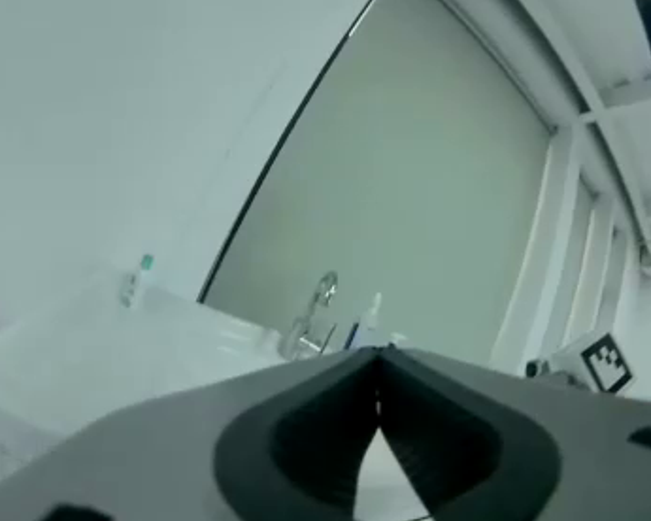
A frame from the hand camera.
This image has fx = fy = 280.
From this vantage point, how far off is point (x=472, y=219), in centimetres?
126.8 centimetres

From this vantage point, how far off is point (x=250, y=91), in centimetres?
67.9 centimetres

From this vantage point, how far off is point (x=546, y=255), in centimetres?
136.8 centimetres

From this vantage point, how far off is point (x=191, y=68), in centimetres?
61.6 centimetres

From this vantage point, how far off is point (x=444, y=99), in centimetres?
110.3 centimetres

